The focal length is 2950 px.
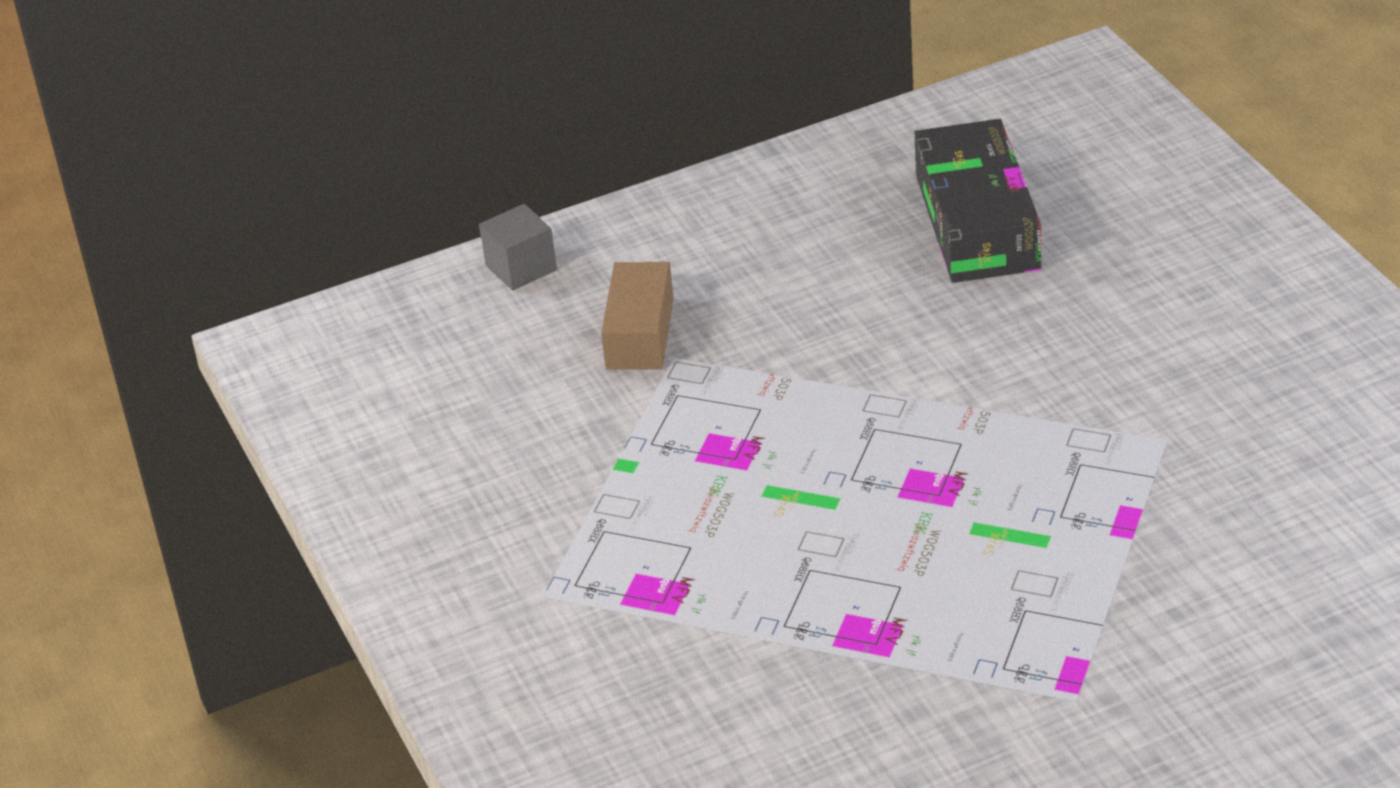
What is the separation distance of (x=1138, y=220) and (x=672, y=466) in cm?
35.2

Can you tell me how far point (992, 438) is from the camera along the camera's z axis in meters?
1.674

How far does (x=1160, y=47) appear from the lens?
3.049 meters

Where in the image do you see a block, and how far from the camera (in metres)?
[518,247], 1.797 metres

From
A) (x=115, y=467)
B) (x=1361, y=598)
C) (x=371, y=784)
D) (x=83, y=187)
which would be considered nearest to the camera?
(x=1361, y=598)

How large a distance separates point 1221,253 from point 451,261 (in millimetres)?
474

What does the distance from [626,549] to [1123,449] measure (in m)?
0.286

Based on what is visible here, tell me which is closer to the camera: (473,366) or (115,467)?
(473,366)

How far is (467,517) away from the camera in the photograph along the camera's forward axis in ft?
5.440

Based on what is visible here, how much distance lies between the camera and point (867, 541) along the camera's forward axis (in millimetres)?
1618

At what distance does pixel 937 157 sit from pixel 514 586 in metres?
0.412

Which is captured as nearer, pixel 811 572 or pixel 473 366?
pixel 811 572

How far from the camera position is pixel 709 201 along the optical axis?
1868 millimetres

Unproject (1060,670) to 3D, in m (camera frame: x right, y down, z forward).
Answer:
(0.187, 0.144, 1.532)

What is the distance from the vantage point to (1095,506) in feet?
5.331

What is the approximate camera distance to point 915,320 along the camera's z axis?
176.1 cm

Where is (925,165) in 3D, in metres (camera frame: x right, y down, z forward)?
(0.139, -0.141, 1.821)

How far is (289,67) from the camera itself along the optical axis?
2097 mm
